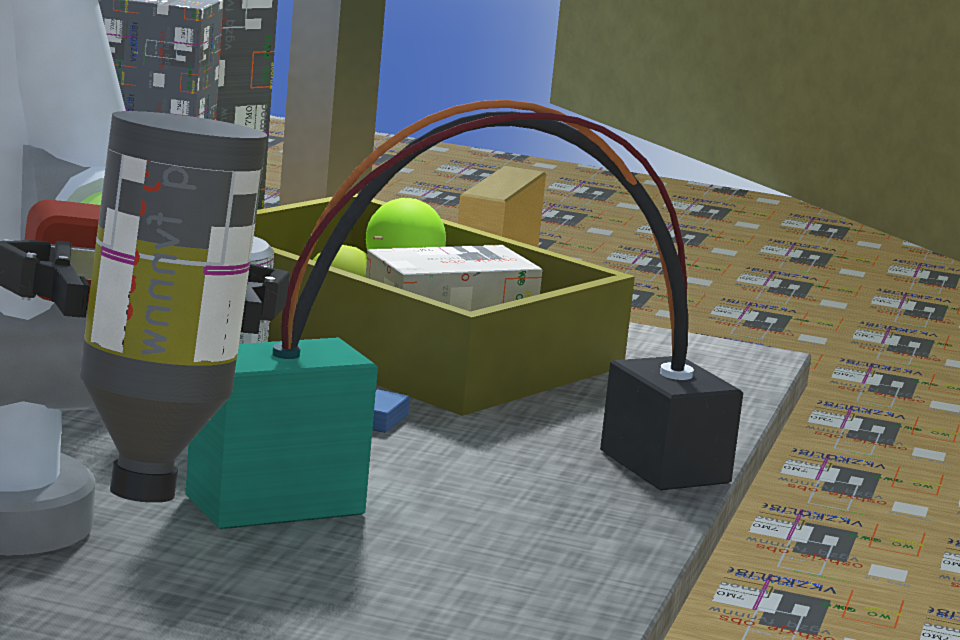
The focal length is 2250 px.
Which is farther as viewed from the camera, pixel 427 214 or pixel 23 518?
pixel 427 214

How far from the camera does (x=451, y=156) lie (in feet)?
20.708

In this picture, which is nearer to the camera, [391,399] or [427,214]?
[391,399]

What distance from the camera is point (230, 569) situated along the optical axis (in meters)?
1.328

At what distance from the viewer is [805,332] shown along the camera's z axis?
4938mm

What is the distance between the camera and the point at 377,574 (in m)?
1.341

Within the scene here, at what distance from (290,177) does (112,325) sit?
2.574 meters

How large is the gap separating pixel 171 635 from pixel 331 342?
26.6cm

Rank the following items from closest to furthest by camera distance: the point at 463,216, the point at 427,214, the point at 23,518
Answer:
the point at 23,518, the point at 427,214, the point at 463,216

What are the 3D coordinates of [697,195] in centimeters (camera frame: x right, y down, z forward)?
(59.3, -33.9, 613.3)

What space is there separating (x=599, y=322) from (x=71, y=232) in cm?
69.0

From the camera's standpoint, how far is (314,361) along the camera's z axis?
1.393 meters

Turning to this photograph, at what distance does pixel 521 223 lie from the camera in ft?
14.455

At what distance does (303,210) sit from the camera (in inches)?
74.04

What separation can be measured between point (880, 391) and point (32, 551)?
3.435 meters

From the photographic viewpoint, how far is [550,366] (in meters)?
1.704

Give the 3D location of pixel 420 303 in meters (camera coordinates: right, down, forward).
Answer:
(-0.043, -0.012, 1.641)
